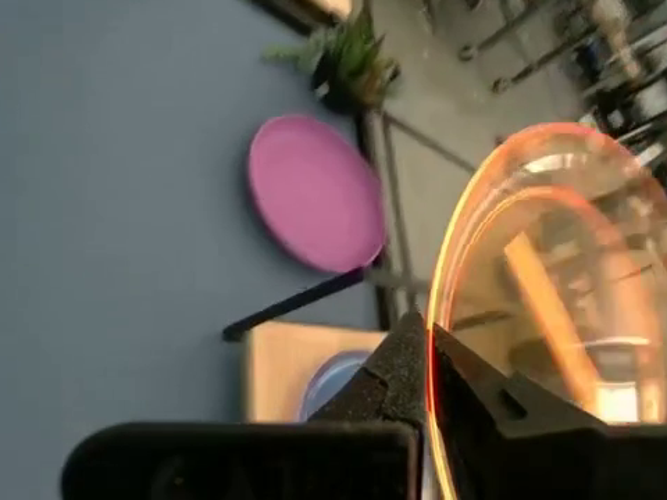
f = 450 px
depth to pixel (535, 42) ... 140.3 inches.
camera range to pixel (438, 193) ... 95.4 inches.
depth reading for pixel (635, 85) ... 159.6 inches.
